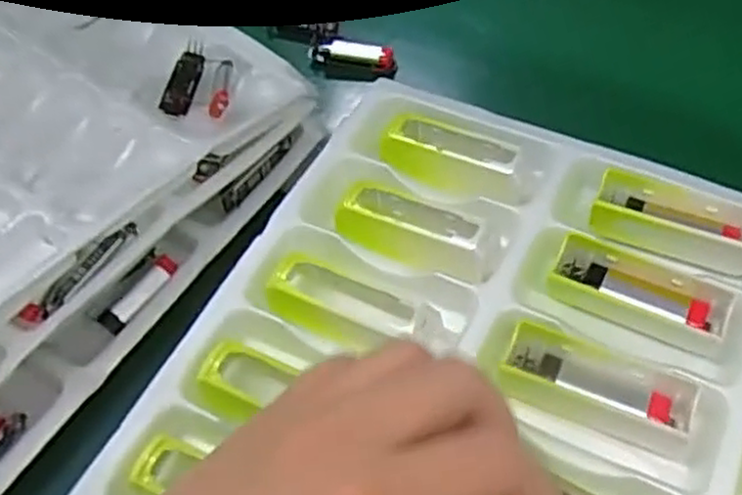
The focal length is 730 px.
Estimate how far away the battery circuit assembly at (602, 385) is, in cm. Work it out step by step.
Endpoints: (511, 351), (671, 412)
True size ≈ 7.1 cm
Size in pixels = √((671 − 511)² + (412 − 351)²) = 171 px
Distance = focal length × true size / size in pixels = 730 × 7.1 / 171 = 30.3 cm
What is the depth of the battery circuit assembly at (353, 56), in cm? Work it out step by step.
Endpoints: (310, 50), (395, 59)
True size ≈ 6.7 cm
Size in pixels = √((395 − 310)² + (59 − 50)²) = 85 px
Distance = focal length × true size / size in pixels = 730 × 6.7 / 85 = 57.5 cm
